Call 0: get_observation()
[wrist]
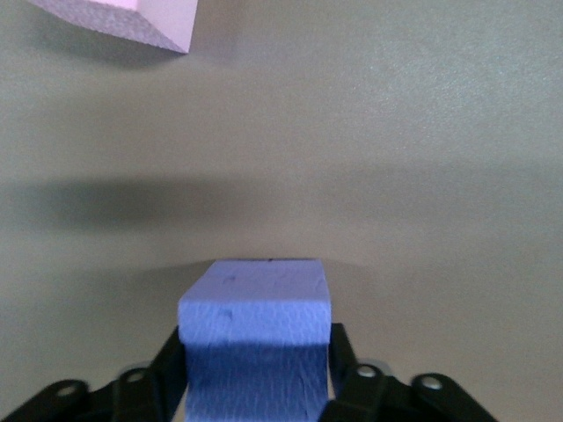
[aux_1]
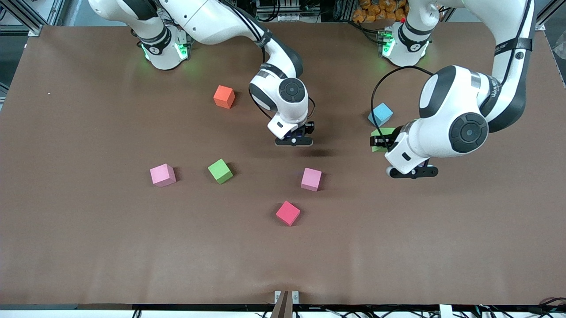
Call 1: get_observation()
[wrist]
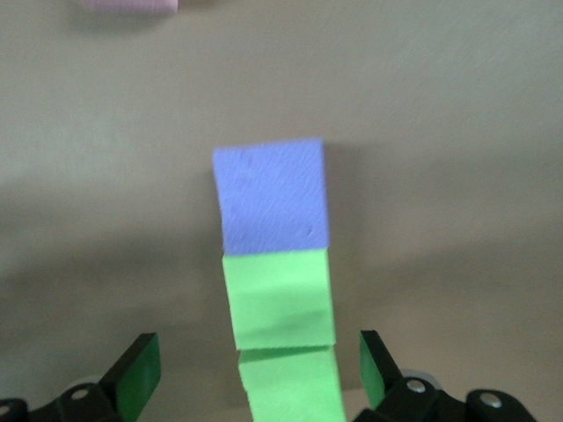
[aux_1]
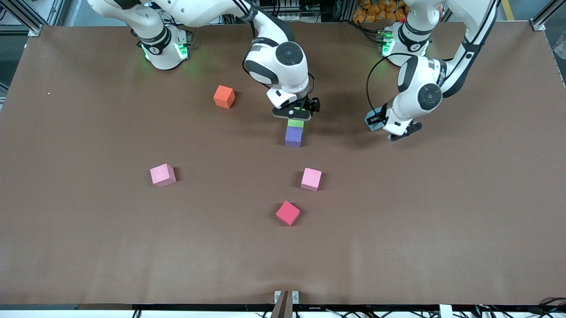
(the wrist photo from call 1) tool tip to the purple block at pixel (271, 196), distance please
72 millimeters.
